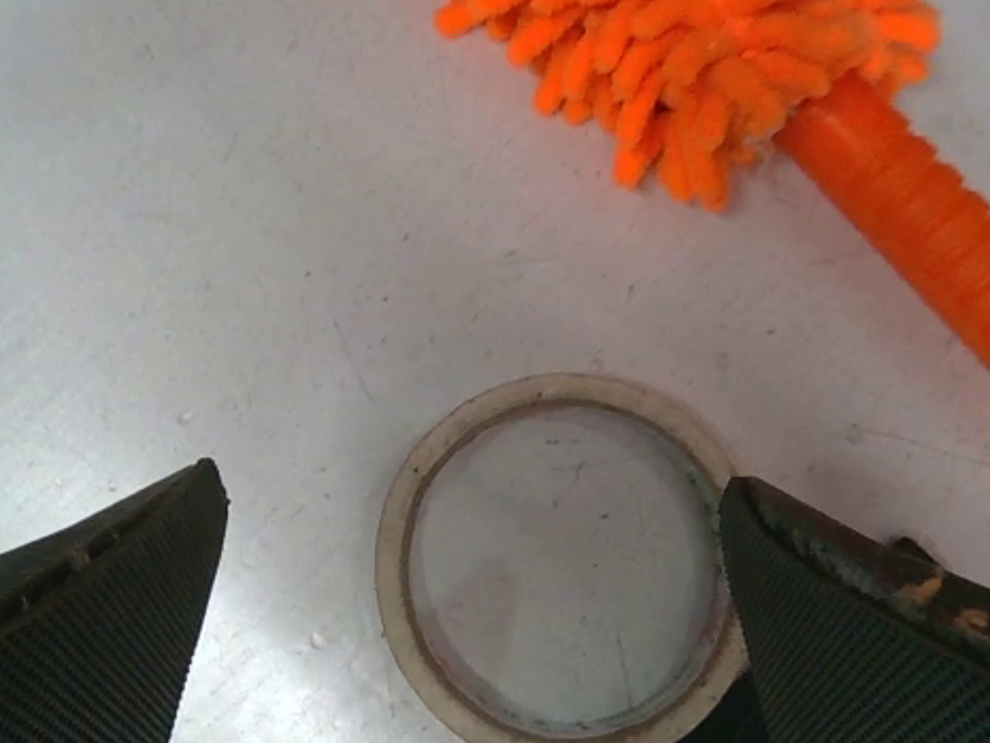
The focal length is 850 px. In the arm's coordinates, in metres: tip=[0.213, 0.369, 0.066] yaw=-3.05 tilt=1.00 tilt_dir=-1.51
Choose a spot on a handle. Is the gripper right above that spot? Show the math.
Handle: pixel (984, 277)
Going straight down, the gripper lands at: (464, 491)
Error right in the image ≈ 0.114 m
Error up in the image ≈ 0.049 m
Image right, in the arm's axes = (cos(yaw), sin(yaw)) = (cos(-3.05), sin(-3.05)) = (-0.996, -0.091)
Image up, in the arm's axes = (-sin(yaw), cos(yaw)) = (0.091, -0.996)
Move = error right × image right + error up × image up = 0.114 × (-0.996, -0.091) + 0.049 × (0.091, -0.996) = (-0.109, -0.059) m
Target = tip + move = (0.213, 0.369) + (-0.109, -0.059) = (0.104, 0.310) m
Length of the move = √((-0.109)² + (-0.059)²) = 0.124 m
Lined up (within 0.02 m)? 0.124 ≥ 0.02, so no
